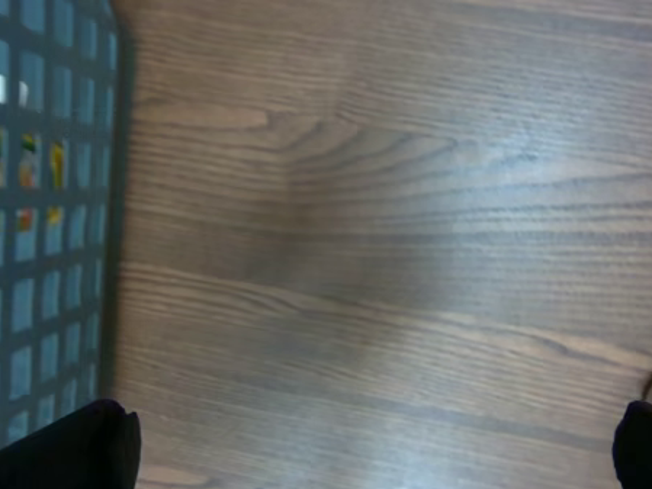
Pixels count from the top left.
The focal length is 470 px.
Operator: What move in the gripper's own frame would carry the fingertips to the grey basket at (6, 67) (millimeters)? Just the number. Count right and down and forward as positive.
Robot: -154, -59, 150
